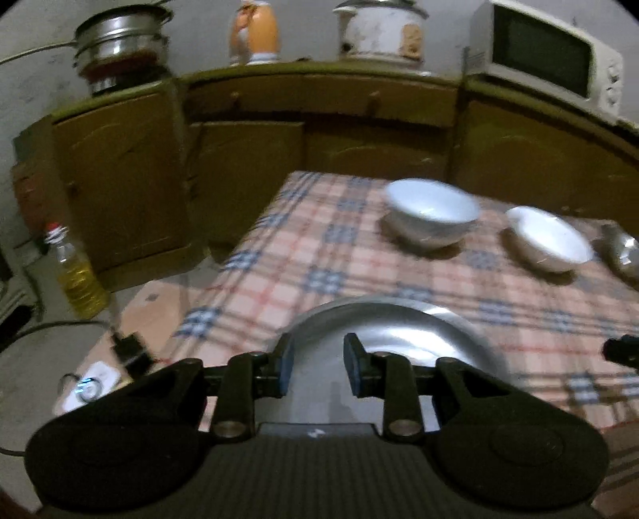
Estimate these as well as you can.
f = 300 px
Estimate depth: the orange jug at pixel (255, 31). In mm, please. 646
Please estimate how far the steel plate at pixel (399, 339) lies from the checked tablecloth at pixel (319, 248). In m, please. 0.177
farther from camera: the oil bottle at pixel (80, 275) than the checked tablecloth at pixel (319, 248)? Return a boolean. true
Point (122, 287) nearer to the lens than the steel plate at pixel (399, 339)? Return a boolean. false
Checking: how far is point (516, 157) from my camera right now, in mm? 590
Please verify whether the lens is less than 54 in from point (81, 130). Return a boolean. true
